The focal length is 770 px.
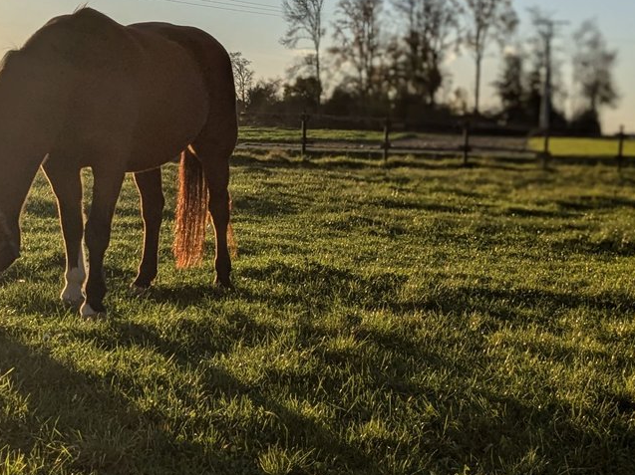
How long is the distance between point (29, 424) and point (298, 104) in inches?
86.8

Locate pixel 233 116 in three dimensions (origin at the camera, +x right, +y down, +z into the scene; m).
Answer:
(-0.89, -1.28, 8.04)

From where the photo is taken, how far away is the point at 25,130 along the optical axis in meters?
5.49

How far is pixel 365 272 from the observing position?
26.2 ft

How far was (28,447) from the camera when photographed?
3603 mm

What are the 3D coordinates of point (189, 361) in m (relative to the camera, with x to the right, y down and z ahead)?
(-0.81, 0.79, 4.87)

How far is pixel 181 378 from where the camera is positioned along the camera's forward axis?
4.52 metres

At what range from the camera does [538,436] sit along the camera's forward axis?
4.37 m

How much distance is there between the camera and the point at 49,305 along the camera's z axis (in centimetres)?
593

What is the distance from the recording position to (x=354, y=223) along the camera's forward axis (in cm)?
1115

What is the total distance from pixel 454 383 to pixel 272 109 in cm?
204

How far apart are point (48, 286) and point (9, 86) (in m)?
1.83

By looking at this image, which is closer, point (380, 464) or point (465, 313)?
point (380, 464)

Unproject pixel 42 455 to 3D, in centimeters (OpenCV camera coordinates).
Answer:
(-127, 101, 348)

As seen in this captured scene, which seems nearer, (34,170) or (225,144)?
(34,170)

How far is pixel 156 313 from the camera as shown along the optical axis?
234 inches

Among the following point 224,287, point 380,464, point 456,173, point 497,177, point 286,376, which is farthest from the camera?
point 456,173

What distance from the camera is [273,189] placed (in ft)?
45.1

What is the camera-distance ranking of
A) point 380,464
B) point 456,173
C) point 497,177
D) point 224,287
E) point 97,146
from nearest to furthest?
point 497,177
point 380,464
point 97,146
point 224,287
point 456,173

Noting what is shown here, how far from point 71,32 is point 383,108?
503 centimetres

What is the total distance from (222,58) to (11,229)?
343 cm

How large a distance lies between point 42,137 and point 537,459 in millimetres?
3958

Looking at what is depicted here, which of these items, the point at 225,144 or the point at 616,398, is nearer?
the point at 616,398
